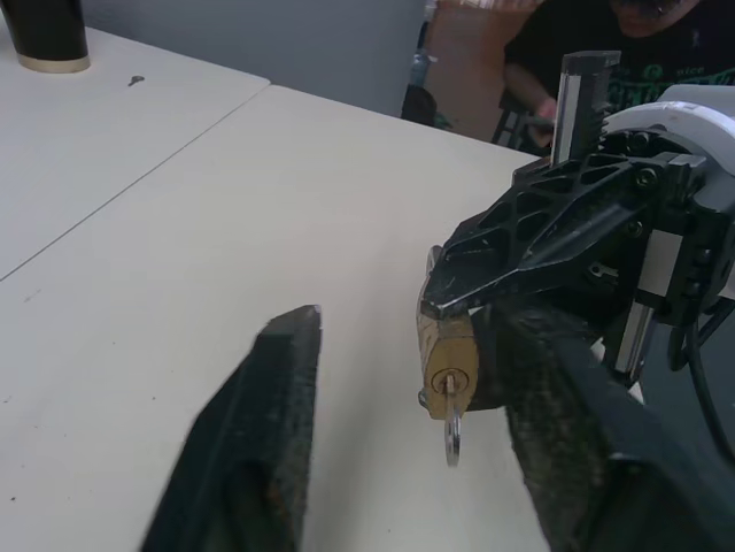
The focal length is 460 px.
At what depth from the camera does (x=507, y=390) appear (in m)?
0.089

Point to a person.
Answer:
(597,47)

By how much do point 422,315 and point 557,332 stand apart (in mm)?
26

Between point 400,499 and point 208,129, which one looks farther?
point 208,129

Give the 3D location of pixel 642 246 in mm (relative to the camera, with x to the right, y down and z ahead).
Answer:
(73, -8, 119)

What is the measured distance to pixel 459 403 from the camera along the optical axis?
0.090 m

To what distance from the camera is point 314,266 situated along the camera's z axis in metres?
0.311

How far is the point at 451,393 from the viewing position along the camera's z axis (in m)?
0.090

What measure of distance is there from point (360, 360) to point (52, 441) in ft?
0.489

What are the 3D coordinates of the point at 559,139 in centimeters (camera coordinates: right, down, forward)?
(5.6, -4.0, 13.1)

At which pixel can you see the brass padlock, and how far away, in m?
(448,353), 0.086 m

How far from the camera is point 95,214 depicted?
311 mm

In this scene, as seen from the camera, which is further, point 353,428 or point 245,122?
point 245,122

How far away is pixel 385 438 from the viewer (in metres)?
0.225

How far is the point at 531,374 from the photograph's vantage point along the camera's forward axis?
8.2 centimetres

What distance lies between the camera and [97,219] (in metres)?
0.308

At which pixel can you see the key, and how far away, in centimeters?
(454, 431), 9.5 centimeters

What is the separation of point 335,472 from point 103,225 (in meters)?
0.226

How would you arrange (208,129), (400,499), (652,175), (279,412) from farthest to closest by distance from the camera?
(208,129) → (400,499) → (652,175) → (279,412)

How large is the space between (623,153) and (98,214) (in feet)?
1.039
